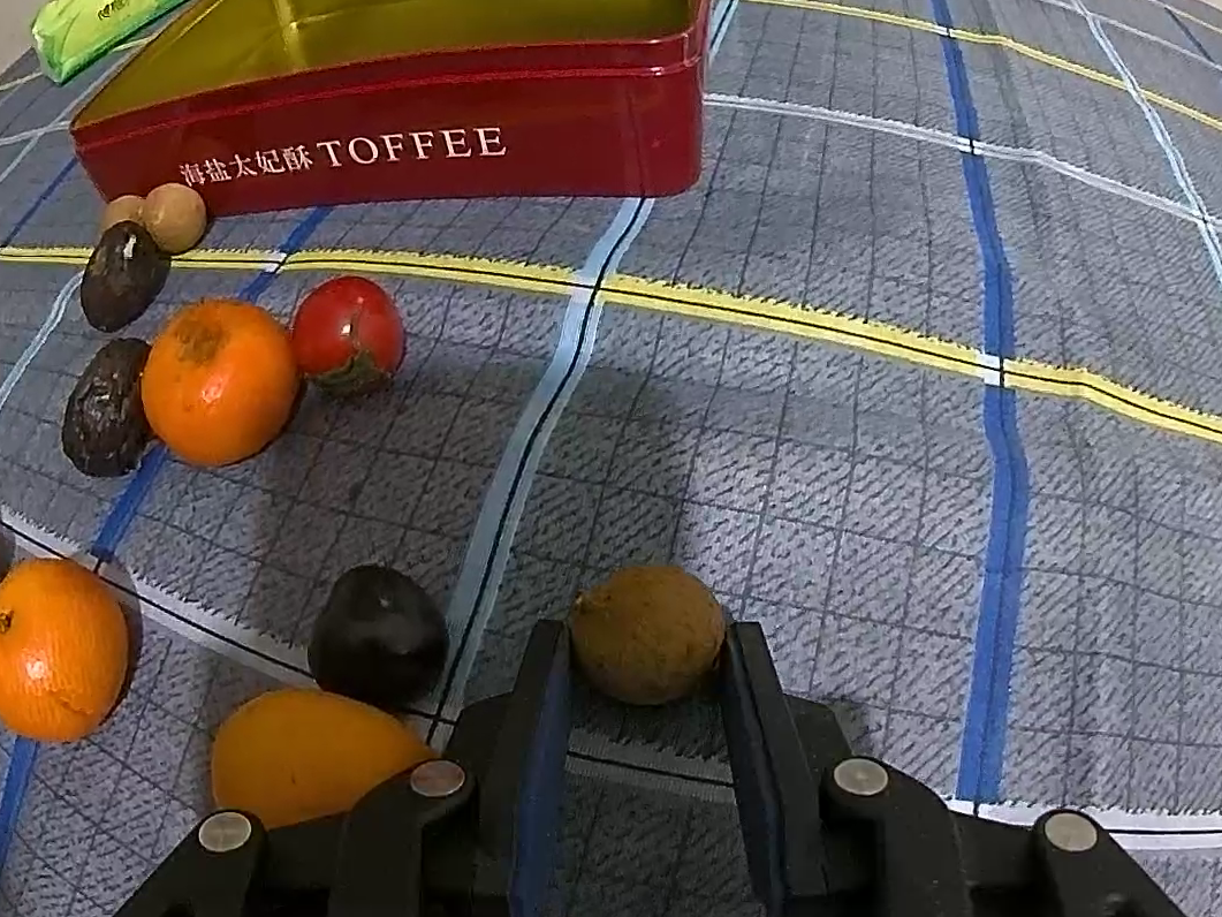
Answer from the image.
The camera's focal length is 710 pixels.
Answer right or left: where is the small dark fruit near (382, 638) relative to the small brown fruit near (645, 628) in the photo? Answer: left
Relative to the small brown fruit near (645, 628), which way is the wrinkled dark fruit near (101, 431) in the photo: right or left? Answer: left
Would a finger opening of 4.7 centimetres be wide enough for the small brown fruit near (645, 628)? Yes or no? Answer: Yes.
To bring the small dark fruit near (382, 638) over to the wrinkled dark fruit near (101, 431), does the robot need to move it down or up in the image? Answer: up
With the small brown fruit near (645, 628) as the reference, is the wrinkled dark fruit near (101, 431) down or up on screen? Answer: up
